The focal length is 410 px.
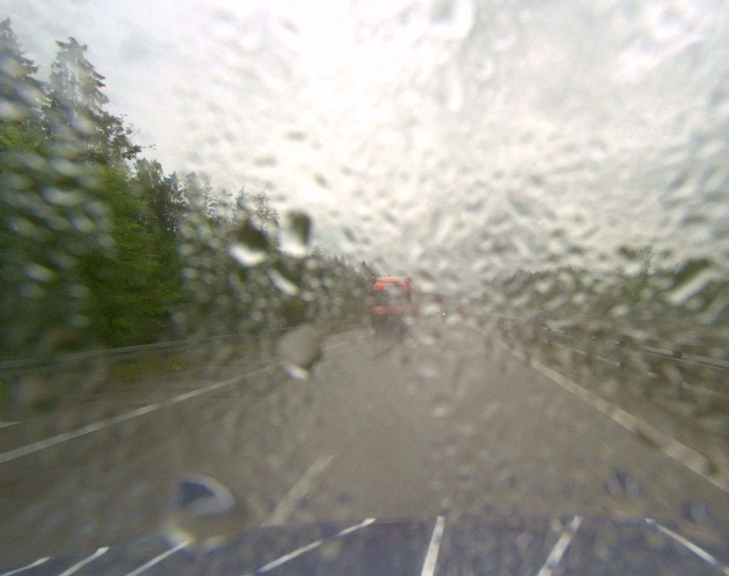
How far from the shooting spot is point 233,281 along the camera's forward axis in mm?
23815

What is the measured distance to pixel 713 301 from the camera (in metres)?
26.0

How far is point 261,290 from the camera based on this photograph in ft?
83.3

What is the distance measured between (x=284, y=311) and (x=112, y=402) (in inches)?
830

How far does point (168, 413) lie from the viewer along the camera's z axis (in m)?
7.48

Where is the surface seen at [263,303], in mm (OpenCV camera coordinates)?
(-6384, 1126, 29260)

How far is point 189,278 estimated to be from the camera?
19.1m

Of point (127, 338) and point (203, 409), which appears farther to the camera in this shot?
point (127, 338)

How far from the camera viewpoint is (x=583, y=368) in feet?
32.2

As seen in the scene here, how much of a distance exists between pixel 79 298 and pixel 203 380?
17.2 ft

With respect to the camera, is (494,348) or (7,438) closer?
(7,438)

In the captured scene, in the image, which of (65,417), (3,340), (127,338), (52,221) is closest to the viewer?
(65,417)

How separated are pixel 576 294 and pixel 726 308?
106 feet

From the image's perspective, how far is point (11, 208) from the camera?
1226 cm

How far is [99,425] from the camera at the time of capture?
23.3 feet

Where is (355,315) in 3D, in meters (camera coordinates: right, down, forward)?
(-0.55, 3.63, 52.71)

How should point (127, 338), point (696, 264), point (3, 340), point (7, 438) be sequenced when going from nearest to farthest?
point (7, 438)
point (3, 340)
point (127, 338)
point (696, 264)

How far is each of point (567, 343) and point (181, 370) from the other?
11.3 meters

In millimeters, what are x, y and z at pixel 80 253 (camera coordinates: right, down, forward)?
(-8807, -1016, 15249)

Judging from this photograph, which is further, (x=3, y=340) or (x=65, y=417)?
(x=3, y=340)

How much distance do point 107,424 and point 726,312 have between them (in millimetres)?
32856

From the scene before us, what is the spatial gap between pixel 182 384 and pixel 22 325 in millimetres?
4970

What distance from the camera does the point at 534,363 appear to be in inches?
427
